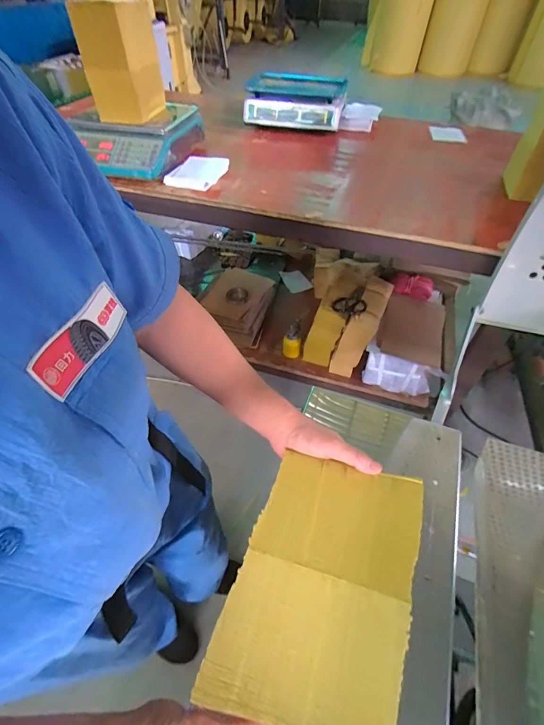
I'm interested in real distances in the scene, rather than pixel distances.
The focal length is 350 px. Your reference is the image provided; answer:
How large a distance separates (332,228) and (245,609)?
0.69 meters

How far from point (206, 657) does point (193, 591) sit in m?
0.77

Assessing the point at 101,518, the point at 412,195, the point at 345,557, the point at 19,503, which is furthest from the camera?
the point at 412,195

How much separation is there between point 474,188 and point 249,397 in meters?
0.84

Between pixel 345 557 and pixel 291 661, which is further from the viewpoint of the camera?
pixel 345 557

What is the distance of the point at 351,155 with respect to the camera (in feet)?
3.39

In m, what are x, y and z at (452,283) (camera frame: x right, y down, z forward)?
(0.585, -0.255, 1.124)

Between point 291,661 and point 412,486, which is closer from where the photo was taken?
point 291,661

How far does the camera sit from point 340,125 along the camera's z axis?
44.37 inches

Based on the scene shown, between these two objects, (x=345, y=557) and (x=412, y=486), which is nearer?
(x=345, y=557)

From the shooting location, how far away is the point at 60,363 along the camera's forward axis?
7.63 inches

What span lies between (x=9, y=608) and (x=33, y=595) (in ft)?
0.03

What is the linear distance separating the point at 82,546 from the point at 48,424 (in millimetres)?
80

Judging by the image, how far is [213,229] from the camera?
1.60 metres

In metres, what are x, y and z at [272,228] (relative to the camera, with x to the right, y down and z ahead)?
(0.001, -0.313, 0.810)

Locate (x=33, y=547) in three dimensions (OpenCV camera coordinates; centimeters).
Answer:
(-12.8, 9.9, 18.5)

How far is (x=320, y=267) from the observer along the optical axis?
4.286ft

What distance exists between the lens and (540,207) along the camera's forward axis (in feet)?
1.61

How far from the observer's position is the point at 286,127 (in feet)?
3.57

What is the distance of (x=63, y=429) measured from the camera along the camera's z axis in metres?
0.19

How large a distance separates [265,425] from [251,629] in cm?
19.6

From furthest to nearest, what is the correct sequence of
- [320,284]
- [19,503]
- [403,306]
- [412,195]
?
[320,284] > [403,306] > [412,195] > [19,503]

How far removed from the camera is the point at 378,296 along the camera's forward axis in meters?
1.07
